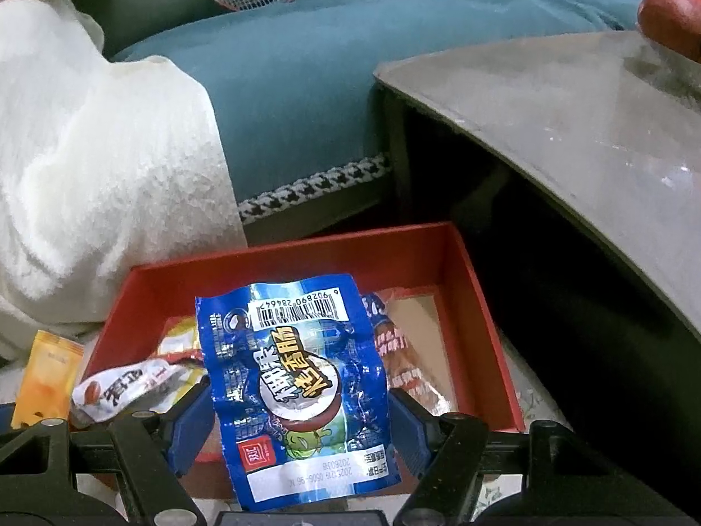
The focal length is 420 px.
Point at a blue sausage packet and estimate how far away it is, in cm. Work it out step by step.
Pixel: (292, 360)
Edges: (277, 283), (322, 499)
Apparent size = √((322 - 277)² + (499 - 283)²) = 221 px
Physical size ≈ 8.0 cm
Distance from the camera = focal length · physical size / apparent size = 420 · 8.0 / 221 = 15.2 cm
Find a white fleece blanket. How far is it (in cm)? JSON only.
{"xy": [20, 167], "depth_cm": 33.4}
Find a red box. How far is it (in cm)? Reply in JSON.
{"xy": [414, 256], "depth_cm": 34.0}
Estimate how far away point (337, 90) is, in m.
0.340
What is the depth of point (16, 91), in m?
0.323
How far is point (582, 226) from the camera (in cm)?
17.6
